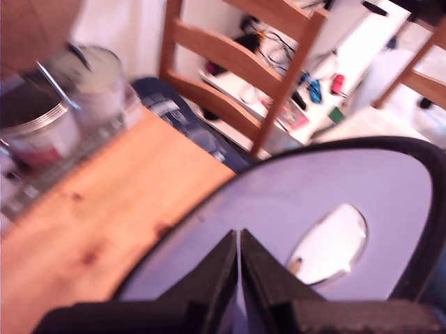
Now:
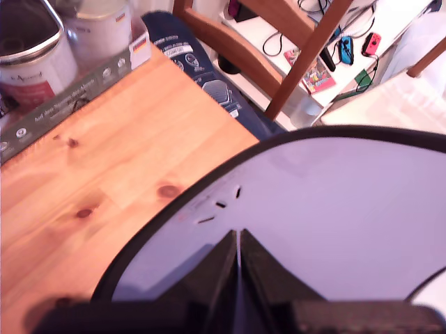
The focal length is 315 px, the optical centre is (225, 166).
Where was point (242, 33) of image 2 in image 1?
[221, 87]
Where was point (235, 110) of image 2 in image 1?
[222, 155]
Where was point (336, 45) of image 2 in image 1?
[306, 88]
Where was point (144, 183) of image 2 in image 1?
[143, 226]
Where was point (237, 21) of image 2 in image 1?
[215, 77]
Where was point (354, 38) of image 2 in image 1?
[321, 81]
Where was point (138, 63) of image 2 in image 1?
[132, 124]
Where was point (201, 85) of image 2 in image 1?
[188, 137]
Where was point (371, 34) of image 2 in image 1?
[336, 75]
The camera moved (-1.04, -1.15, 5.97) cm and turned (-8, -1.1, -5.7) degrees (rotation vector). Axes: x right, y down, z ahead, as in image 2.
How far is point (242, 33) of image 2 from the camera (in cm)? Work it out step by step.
Same point in image 1: (221, 87)
Lens distortion: small
Without the rotation = (221, 87) rotated by (8, 1.1, 5.7) degrees = (237, 39)
Shift in y = 39 − 33 = 6 px, too small to triangulate
Estimated depth ≈ 105.3 cm
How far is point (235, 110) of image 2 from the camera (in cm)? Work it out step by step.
Same point in image 1: (222, 155)
Lens distortion: small
Without the rotation = (222, 155) rotated by (8, 1.1, 5.7) degrees = (231, 111)
Shift in x = 231 − 235 = -4 px, too small to triangulate
Estimated depth ≈ 62.2 cm
